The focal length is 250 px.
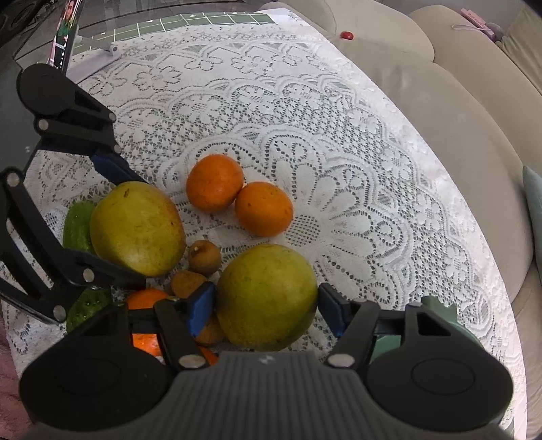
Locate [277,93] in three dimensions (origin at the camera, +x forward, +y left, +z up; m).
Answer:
(0.297, -0.014, 0.175)

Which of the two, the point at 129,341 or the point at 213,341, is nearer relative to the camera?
the point at 129,341

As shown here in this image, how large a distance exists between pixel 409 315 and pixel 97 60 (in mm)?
473

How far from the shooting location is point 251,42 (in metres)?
0.35

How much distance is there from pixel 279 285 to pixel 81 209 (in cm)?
15.6

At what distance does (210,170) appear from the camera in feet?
0.58

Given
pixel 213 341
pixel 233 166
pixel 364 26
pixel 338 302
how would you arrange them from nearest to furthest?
pixel 338 302
pixel 213 341
pixel 233 166
pixel 364 26

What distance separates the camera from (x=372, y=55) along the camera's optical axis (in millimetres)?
463

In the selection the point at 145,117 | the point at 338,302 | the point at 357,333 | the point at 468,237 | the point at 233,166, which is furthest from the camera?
the point at 468,237

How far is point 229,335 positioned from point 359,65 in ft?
1.76

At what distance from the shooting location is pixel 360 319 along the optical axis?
8.1 cm

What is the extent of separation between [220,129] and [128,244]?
16.7cm

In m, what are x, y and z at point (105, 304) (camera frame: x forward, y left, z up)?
(0.137, 0.106, -0.050)

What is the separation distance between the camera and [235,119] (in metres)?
0.26

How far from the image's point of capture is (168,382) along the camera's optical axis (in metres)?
0.05

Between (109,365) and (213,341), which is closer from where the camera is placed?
(109,365)

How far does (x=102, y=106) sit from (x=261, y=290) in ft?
0.54

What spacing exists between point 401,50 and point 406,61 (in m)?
0.16

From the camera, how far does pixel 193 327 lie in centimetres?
9.9

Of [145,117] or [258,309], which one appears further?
[145,117]

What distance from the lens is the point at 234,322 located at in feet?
0.40

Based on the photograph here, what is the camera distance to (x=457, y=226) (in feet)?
0.89

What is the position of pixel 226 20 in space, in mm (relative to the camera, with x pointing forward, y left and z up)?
(391, 83, 433)
